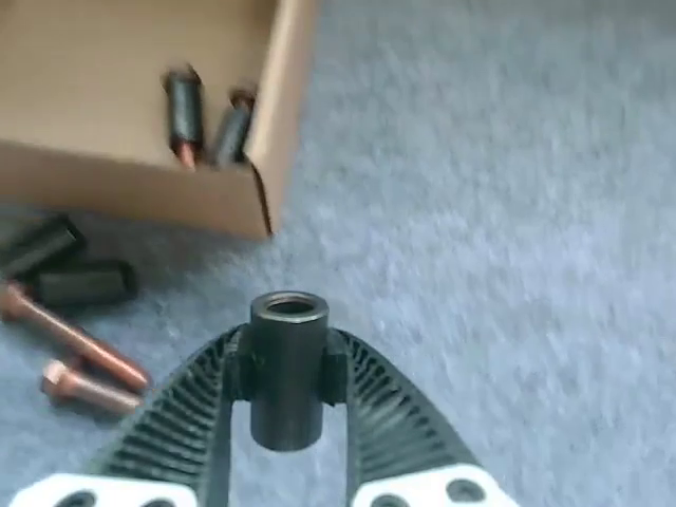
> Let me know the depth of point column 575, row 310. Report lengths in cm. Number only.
22.2
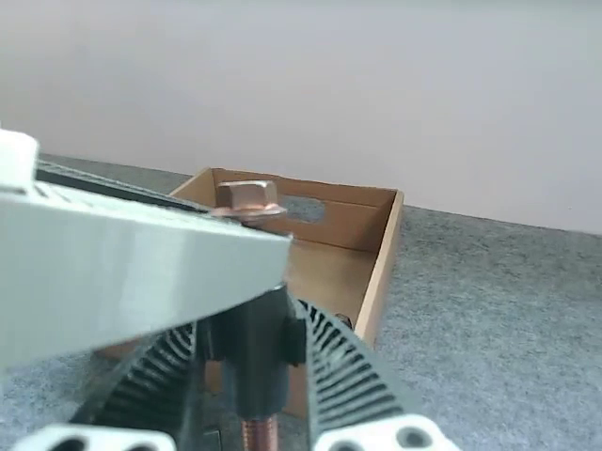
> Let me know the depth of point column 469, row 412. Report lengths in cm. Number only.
25.3
